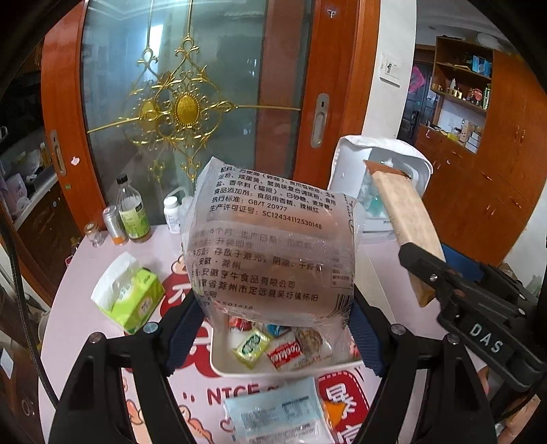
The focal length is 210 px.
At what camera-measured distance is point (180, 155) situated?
50.8 cm

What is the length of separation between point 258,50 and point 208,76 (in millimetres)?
140

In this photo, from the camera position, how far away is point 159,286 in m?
0.39

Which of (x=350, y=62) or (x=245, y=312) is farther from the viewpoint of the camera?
(x=350, y=62)

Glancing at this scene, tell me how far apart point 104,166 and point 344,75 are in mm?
719

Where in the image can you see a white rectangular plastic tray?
[274, 371]

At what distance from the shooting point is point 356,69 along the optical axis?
0.40 m

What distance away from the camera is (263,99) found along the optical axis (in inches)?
18.38

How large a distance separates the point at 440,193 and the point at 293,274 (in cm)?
215.5

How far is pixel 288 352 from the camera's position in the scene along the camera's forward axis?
1.095 ft

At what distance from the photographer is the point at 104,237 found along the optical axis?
0.51m

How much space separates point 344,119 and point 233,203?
553mm

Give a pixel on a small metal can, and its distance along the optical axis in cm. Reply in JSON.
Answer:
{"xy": [113, 222], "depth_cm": 45.6}

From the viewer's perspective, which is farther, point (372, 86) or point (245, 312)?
point (372, 86)

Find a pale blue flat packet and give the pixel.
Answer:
(277, 415)

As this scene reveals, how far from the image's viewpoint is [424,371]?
0.29 m

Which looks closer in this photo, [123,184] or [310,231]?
[310,231]

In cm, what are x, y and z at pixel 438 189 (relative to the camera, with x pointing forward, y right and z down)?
(151.1, 158.9, -39.9)

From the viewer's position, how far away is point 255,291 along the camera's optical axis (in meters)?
0.09

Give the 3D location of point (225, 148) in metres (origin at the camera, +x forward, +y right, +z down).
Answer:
(0.532, -0.125, -0.227)

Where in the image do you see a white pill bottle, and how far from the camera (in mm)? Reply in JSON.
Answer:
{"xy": [172, 213], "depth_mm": 514}
